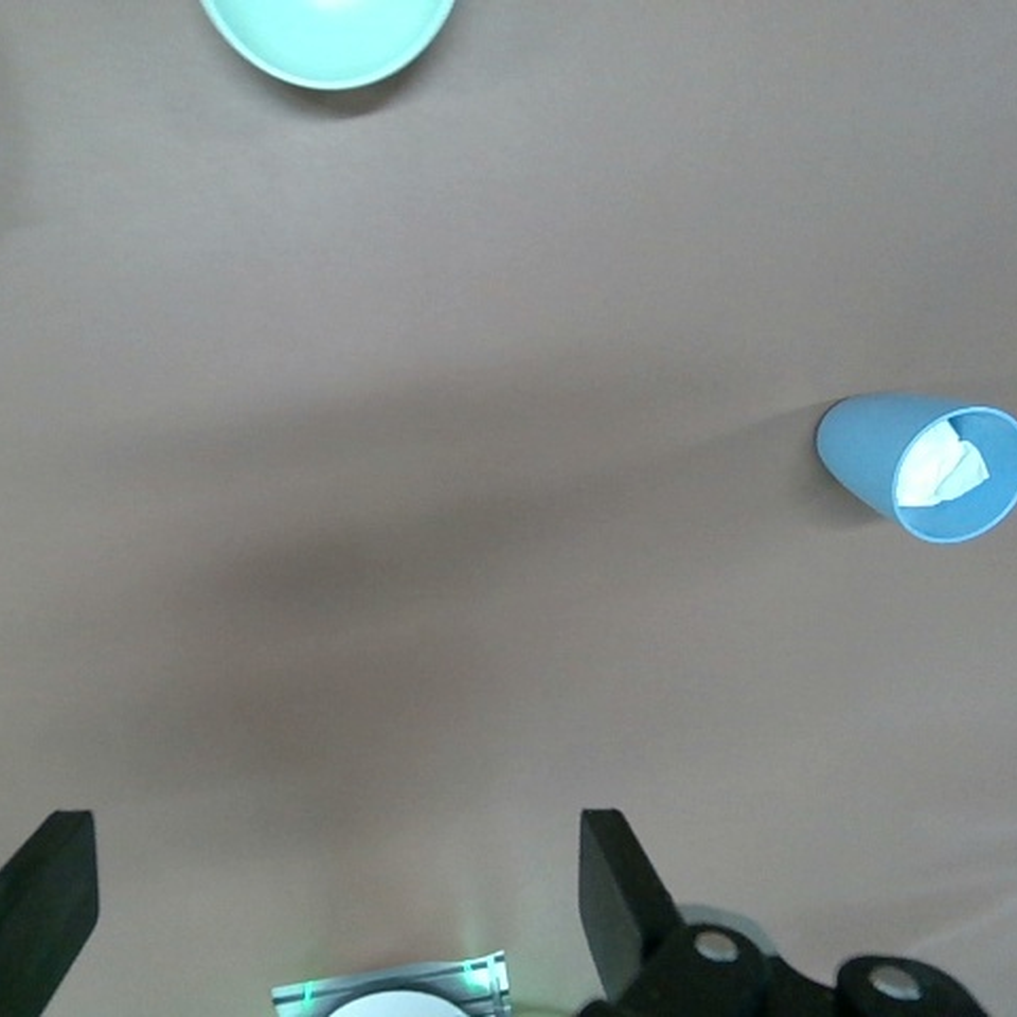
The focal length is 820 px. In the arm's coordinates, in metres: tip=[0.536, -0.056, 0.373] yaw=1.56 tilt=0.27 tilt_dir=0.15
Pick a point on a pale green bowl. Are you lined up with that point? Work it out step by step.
Pale green bowl: pixel (316, 43)
Where the gripper would land: (347, 406)
Error right in the image ≈ -0.010 m
Error up in the image ≈ 0.205 m
Image right, in the arm's axes = (cos(yaw), sin(yaw)) = (cos(1.56), sin(1.56)) = (0.011, 1.000)
Image up, in the arm's axes = (-sin(yaw), cos(yaw)) = (-1.000, 0.011)
Move = error right * image right + error up * image up = -0.010 * (0.011, 1.000) + 0.205 * (-1.000, 0.011) = (-0.205, -0.008) m
Goal = tip + move = (0.536, -0.056) + (-0.205, -0.008) = (0.331, -0.064) m
Distance to move = sqrt((-0.205)^2 + (-0.008)^2) = 0.205 m
Lined up (within 0.02 m)? 0.205 >= 0.02, so no
